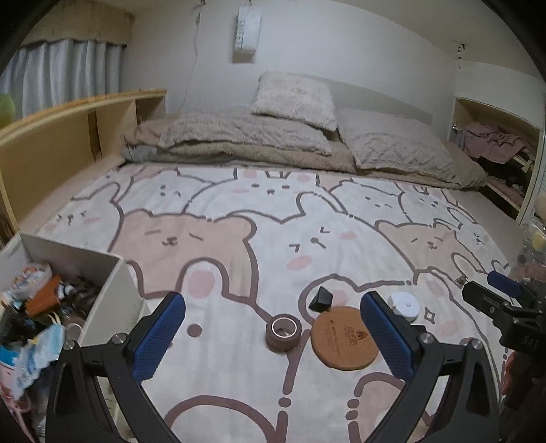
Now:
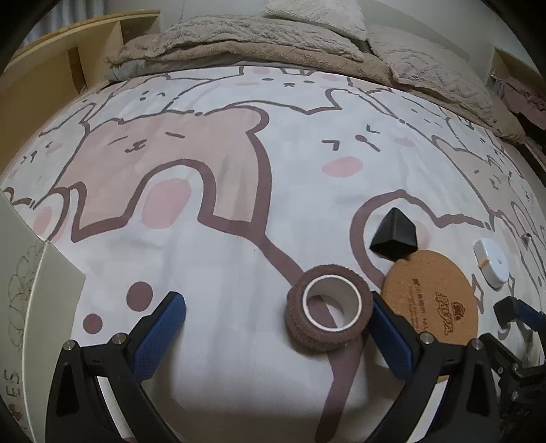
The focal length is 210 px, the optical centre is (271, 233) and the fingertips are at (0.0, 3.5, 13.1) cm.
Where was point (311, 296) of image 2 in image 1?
[277, 328]
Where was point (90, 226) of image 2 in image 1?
[153, 293]
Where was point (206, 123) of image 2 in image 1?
[216, 229]
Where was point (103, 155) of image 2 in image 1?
[145, 243]
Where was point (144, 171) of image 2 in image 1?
[182, 262]
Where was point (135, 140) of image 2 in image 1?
[168, 236]
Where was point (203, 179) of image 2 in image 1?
[220, 272]
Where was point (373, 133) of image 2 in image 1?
[324, 234]
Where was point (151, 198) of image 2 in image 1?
[191, 281]
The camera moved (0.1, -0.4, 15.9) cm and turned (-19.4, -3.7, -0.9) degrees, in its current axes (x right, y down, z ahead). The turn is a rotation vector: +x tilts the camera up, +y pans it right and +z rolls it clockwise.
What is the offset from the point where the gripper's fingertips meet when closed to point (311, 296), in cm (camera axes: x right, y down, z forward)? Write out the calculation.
Same point in image 1: (277, 328)
Lens distortion: too large to triangulate
Depth by eye ~ 11.7 cm
Right of the camera ~ 2.4 cm
Down from the camera ~ 3.7 cm
From the fingertips = (right, down, depth) - fingertips = (2.4, 3.7, 11.7) - (0.0, 3.5, 13.1) = (2.4, 0.2, -1.4) cm
Is that point where the fingertips would close? maybe
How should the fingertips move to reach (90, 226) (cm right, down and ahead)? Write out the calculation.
Same point in image 1: (153, 293)
Lens distortion: too large to triangulate
Depth by eye ~ 13.6 cm
Right of the camera ~ -16.2 cm
Down from the camera ~ -0.7 cm
From the fingertips = (right, down, depth) - fingertips = (-16.2, -0.7, 13.6) - (0.0, 3.5, 13.1) = (-16.2, -4.2, 0.5) cm
Is that point where the fingertips would close? no
